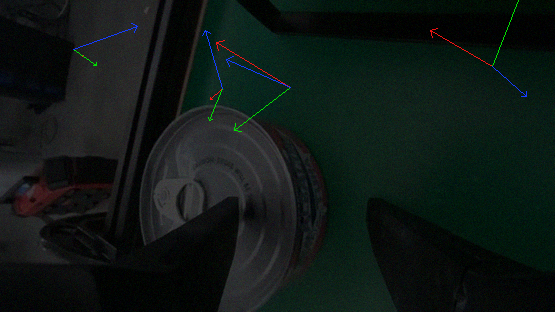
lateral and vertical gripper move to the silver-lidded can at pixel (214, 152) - Left 3.7cm, up 1.8cm.
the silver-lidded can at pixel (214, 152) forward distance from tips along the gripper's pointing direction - 1.4cm.
